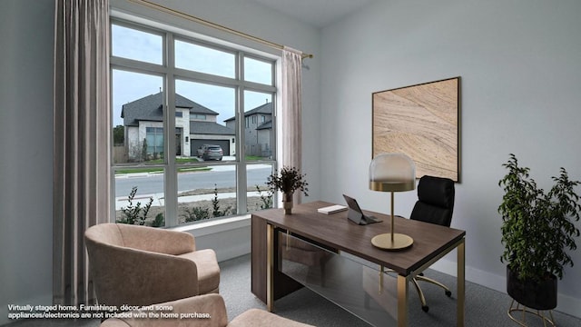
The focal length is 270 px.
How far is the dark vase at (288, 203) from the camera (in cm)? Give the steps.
Edges: (287, 193), (288, 214)
Actual span ≈ 19.2 cm
Apparent span = sqrt((288 - 287)^2 + (214 - 193)^2) = 21 px
Distance from the camera = focal length * actual span / apparent span = 270 * 19.2 / 21 = 246.9 cm
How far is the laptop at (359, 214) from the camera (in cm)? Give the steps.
Edges: (342, 194), (377, 223)
Actual span ≈ 34.8 cm
Apparent span = sqrt((377 - 342)^2 + (223 - 194)^2) = 45 px
Distance from the camera = focal length * actual span / apparent span = 270 * 34.8 / 45 = 208.8 cm
